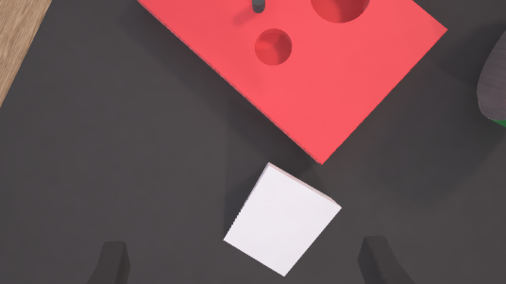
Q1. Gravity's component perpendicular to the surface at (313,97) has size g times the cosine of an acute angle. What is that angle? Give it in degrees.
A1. 0°

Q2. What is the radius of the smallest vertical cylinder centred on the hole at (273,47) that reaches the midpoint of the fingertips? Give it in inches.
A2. 3.7 inches

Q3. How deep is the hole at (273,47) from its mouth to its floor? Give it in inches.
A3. 0.3 inches

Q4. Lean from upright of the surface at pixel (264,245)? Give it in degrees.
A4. 59°

